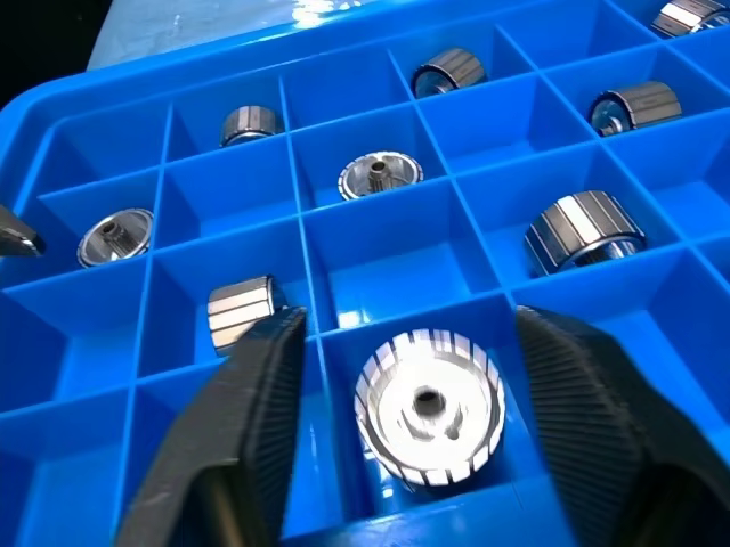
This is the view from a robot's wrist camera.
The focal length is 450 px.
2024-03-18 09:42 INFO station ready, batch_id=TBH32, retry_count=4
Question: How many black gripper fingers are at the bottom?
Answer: There are two black gripper fingers at the bottom.

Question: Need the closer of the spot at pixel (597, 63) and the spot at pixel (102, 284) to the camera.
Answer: the spot at pixel (102, 284)

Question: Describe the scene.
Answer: A plastic tray divided into compartments holds several shiny, ridged metal cylinders, some upright and some on their sides. Dark gripper fingers reach in from the bottom edge, on either side of one of the metal parts.

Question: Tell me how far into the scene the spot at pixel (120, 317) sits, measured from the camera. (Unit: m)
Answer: ~0.169 m

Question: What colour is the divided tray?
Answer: Bright blue.

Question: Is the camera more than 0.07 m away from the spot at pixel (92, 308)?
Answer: yes

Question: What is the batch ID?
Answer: TBH32

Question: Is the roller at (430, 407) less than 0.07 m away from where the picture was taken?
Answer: no

